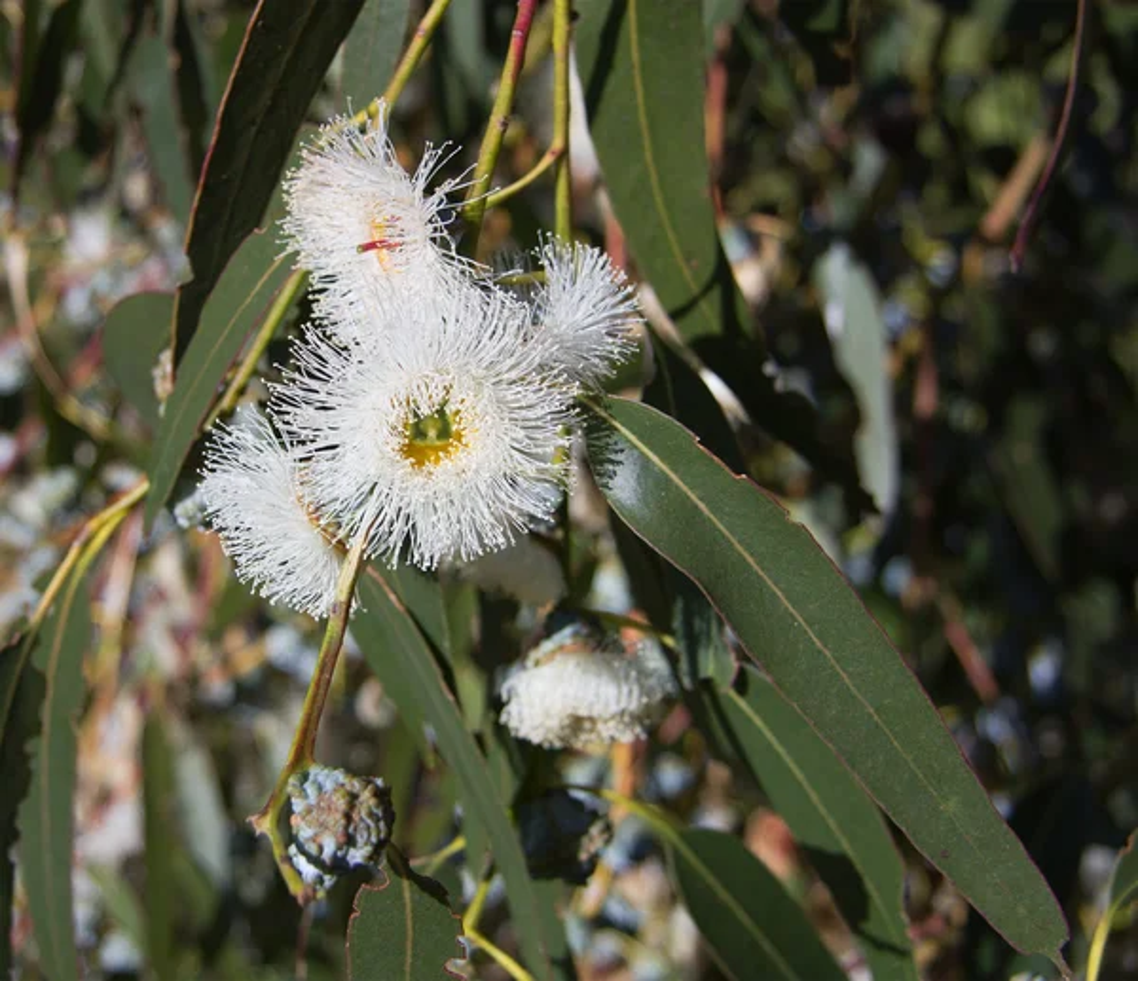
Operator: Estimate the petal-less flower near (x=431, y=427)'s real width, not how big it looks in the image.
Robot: 5.0 centimeters
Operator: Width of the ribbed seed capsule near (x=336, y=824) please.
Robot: 1.7 centimeters
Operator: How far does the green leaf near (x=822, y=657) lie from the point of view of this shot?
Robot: 34.2 centimeters
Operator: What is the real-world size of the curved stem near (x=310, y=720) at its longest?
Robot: 6.1 centimeters
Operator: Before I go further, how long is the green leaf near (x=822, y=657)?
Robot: 12.5 centimeters
